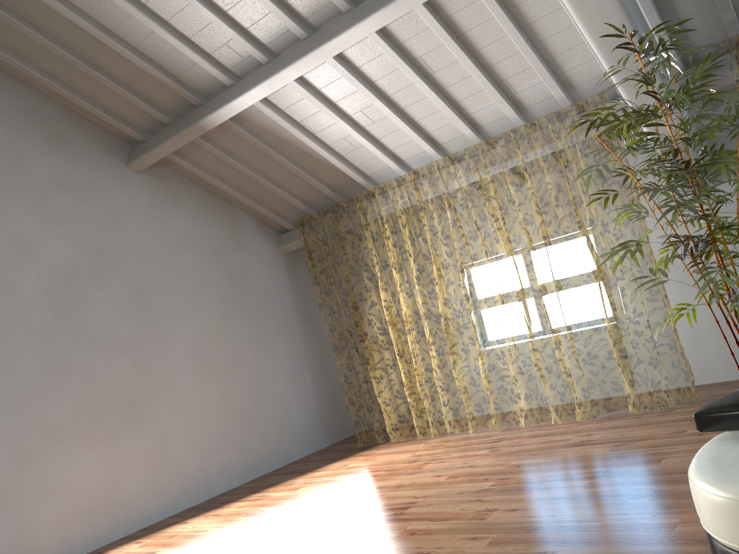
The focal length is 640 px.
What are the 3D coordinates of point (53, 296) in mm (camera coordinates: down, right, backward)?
(158, -2604, -5278)

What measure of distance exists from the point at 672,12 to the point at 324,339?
4.98m

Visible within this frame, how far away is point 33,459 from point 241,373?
7.23 feet

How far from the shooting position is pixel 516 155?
1332 cm

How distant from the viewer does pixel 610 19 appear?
3.97m

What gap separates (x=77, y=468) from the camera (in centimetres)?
508

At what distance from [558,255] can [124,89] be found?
9.84 m

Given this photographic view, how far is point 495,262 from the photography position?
14.4 m

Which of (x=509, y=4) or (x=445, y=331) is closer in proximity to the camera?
(x=509, y=4)

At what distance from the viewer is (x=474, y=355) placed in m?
14.8

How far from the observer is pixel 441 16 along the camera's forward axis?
15.5 ft

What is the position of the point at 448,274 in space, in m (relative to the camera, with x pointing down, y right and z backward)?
(-0.06, 1.86, -15.03)

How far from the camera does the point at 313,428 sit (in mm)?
7271

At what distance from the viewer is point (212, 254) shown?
6734 millimetres

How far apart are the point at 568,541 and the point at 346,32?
354 centimetres

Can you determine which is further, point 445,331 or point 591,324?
point 445,331

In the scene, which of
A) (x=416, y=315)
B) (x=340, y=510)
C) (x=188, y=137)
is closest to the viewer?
(x=340, y=510)

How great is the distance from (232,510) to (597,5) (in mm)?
4560

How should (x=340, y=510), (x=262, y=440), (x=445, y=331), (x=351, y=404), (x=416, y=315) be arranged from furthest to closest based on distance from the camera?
(x=445, y=331)
(x=351, y=404)
(x=416, y=315)
(x=262, y=440)
(x=340, y=510)

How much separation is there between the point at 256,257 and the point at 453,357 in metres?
16.1

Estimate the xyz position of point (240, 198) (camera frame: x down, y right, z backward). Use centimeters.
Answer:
(-85, -139, -691)

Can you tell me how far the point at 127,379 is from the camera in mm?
5611

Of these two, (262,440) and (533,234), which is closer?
(262,440)
